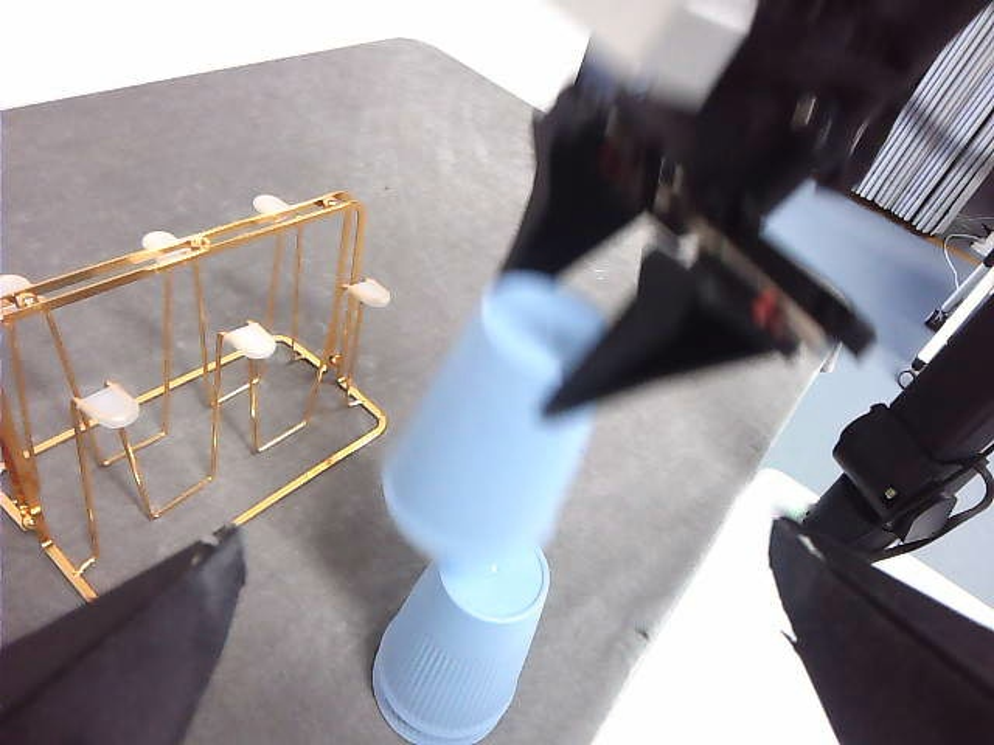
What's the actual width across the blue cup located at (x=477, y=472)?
66 millimetres
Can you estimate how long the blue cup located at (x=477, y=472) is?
122 millimetres
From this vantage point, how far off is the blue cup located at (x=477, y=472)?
269 millimetres
